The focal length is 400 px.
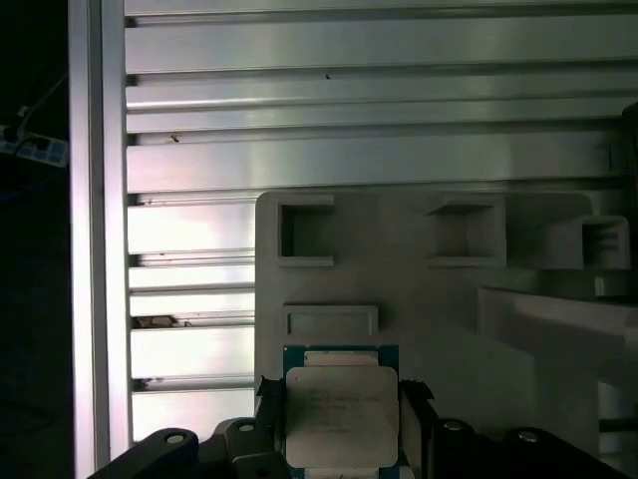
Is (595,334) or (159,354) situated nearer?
(595,334)

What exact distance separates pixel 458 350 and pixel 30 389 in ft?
4.062

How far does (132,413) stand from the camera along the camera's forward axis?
0.253m

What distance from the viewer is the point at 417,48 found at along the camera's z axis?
0.263 meters

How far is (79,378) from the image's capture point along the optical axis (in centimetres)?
25.0

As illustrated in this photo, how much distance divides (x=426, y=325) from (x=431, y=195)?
83mm

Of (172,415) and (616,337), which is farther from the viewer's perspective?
(172,415)

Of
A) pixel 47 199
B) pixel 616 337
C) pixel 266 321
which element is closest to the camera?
pixel 616 337

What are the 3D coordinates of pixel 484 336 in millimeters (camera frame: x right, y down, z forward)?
(106, 58, 248)

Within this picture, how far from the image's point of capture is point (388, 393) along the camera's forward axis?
0.148m

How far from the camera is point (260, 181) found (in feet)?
0.845

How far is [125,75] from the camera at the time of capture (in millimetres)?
261

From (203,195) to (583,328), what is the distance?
0.217 m

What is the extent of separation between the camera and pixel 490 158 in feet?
0.851

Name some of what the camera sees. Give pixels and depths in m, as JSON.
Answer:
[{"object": "cpu", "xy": [341, 418], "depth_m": 0.148}, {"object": "grey fixture plate", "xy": [419, 290], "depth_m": 0.249}]

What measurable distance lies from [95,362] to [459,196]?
245mm

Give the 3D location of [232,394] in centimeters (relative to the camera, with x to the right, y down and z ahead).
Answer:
(-5.4, 9.5, 25.2)

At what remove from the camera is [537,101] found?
0.262 meters
